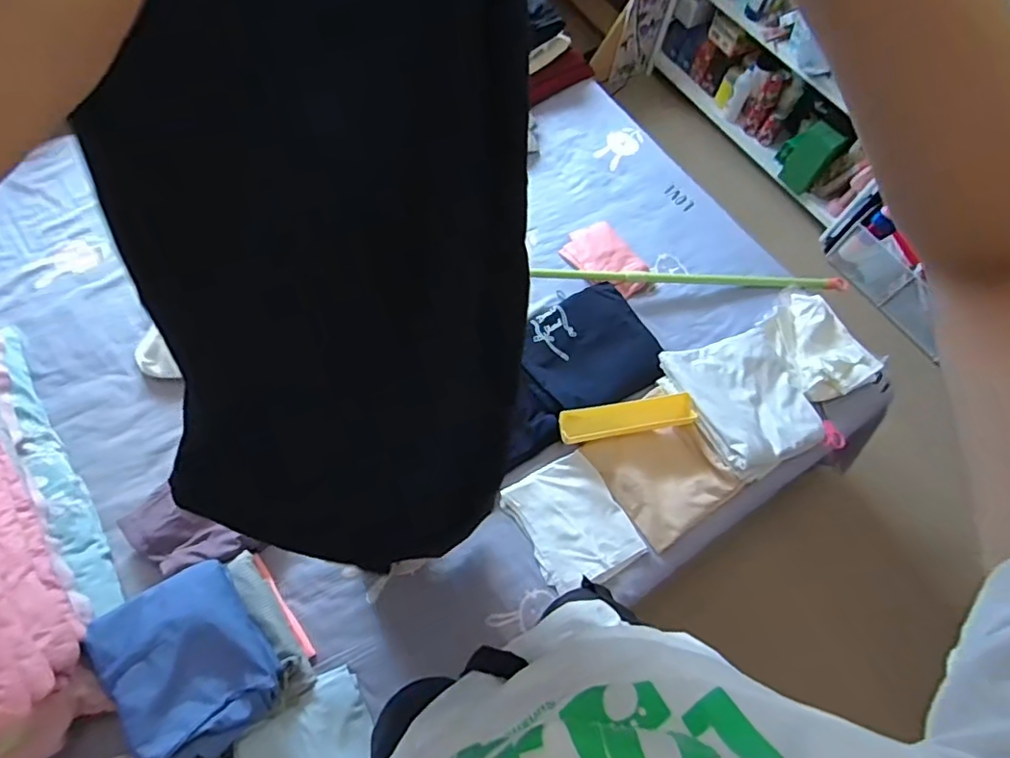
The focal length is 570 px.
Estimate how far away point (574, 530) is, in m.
1.04
